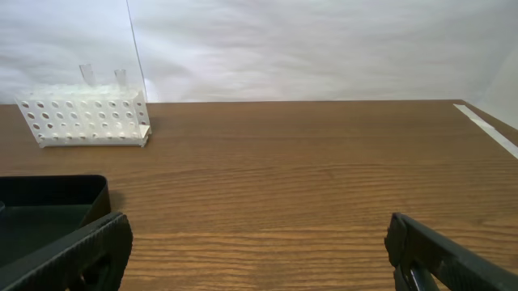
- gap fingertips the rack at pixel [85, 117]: 436 mm
